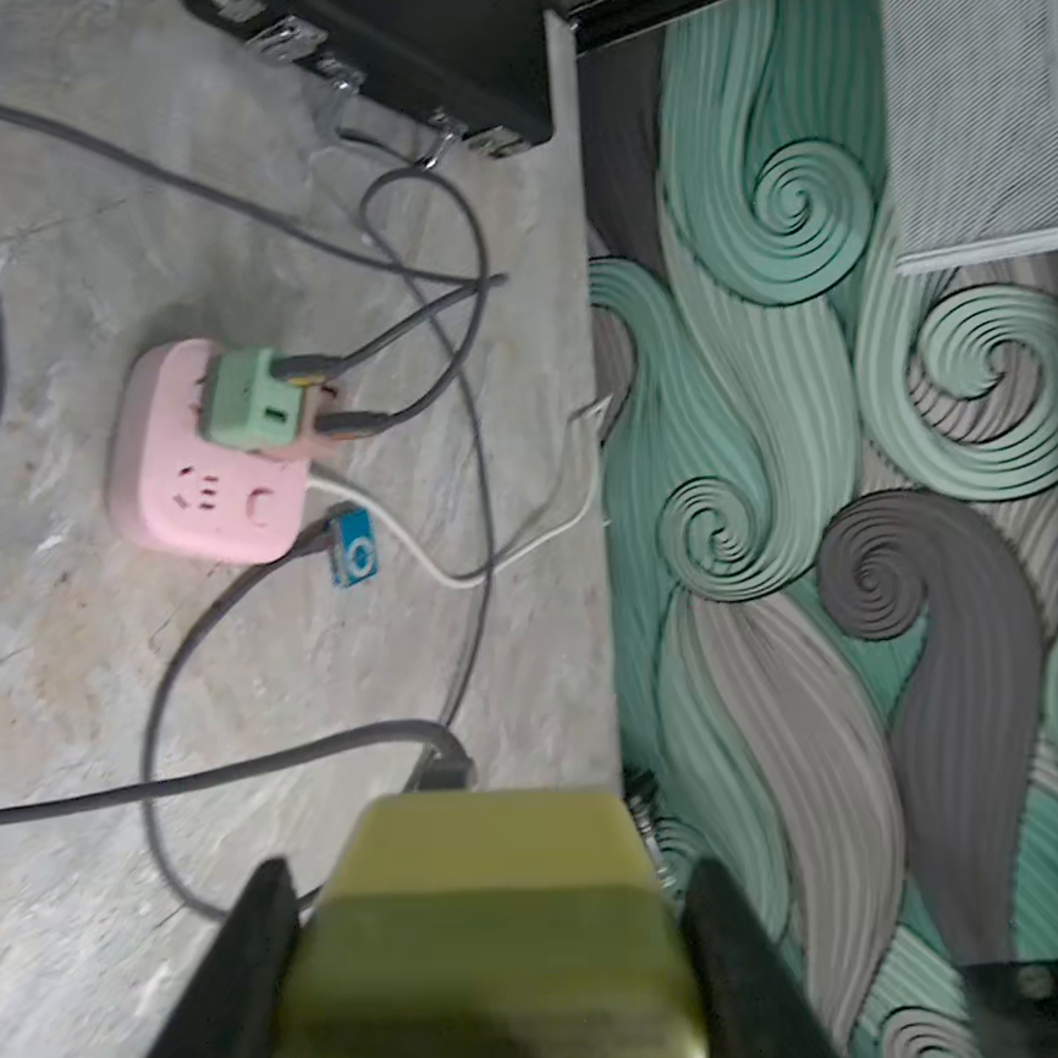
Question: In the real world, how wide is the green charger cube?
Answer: 1.8 inches

